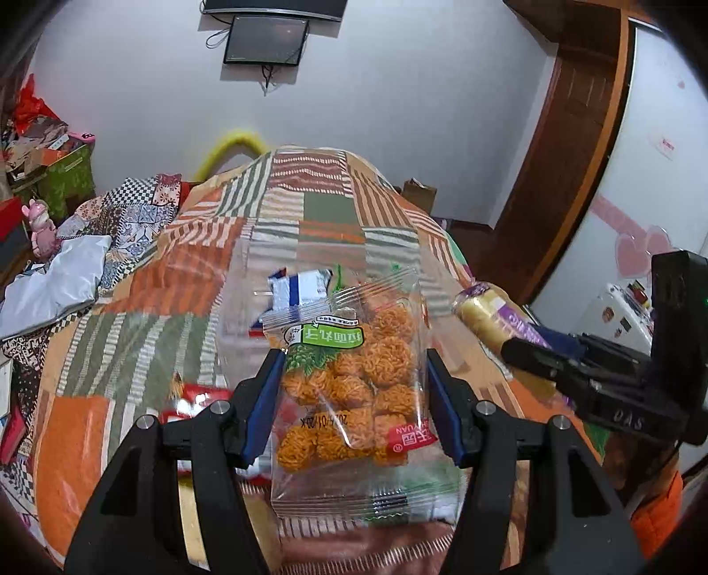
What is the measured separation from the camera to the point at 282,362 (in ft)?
0.347

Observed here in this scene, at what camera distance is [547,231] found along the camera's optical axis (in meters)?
1.632

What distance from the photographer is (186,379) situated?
21.4 centimetres

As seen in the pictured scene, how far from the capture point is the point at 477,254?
197.6 centimetres

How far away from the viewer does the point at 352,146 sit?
1499mm

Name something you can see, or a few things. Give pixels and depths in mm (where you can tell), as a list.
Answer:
- door [566,155]: 1368 mm
- white fridge [619,309]
- clear plastic bin [241,283]

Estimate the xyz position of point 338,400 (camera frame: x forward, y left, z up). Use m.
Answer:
(0.096, 0.006, -0.043)

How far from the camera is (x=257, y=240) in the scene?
40.8cm

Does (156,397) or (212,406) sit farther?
(156,397)

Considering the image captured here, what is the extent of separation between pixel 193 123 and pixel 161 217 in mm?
781

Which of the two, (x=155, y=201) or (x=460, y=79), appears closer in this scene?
(x=155, y=201)

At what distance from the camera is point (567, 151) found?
1357mm

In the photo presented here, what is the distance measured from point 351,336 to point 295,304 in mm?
162

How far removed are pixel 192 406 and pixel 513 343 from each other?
0.225 metres

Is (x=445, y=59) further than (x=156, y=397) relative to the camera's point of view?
Yes

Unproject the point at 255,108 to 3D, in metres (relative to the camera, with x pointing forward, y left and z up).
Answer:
(1.168, 0.539, 0.954)

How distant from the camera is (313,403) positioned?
9.6cm
